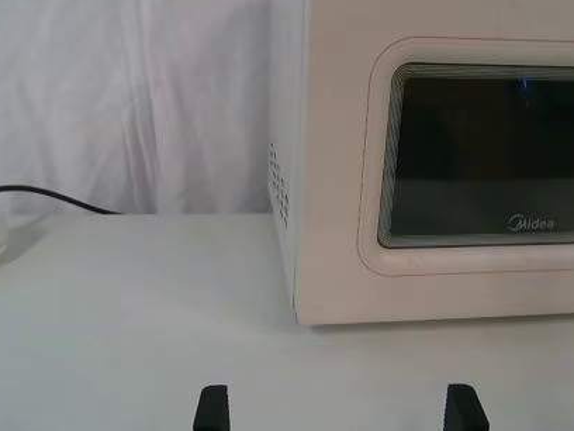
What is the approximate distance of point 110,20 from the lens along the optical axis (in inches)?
23.91

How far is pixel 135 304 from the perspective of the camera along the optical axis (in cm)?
44.1

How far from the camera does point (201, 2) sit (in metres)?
0.607

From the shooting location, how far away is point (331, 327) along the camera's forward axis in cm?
41.4

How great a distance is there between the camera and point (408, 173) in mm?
361

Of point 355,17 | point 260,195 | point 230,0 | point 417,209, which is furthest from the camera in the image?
point 260,195

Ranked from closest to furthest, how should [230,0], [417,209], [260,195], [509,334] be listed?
[417,209] → [509,334] → [230,0] → [260,195]

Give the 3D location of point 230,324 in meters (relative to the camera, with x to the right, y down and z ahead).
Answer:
(-0.042, 0.081, 0.416)

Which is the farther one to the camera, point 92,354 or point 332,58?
point 92,354

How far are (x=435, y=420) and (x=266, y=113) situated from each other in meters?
0.424

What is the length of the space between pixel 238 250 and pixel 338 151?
0.221m

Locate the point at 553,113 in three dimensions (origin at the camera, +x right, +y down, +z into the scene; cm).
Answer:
(17.4, -6.7, 35.5)

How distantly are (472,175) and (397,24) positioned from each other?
0.376 feet

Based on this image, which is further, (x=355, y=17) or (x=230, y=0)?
(x=230, y=0)

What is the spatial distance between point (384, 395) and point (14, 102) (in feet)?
1.706

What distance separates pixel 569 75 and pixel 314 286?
0.700 ft

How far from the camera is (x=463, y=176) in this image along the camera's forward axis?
0.367m

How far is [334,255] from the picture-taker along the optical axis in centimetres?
37.3

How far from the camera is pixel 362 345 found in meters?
0.393

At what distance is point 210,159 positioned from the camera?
2.199 feet

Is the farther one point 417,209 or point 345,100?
point 417,209

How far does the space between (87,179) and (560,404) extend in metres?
0.544

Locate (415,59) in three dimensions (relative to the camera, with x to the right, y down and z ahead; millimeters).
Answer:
(76, -92, 325)
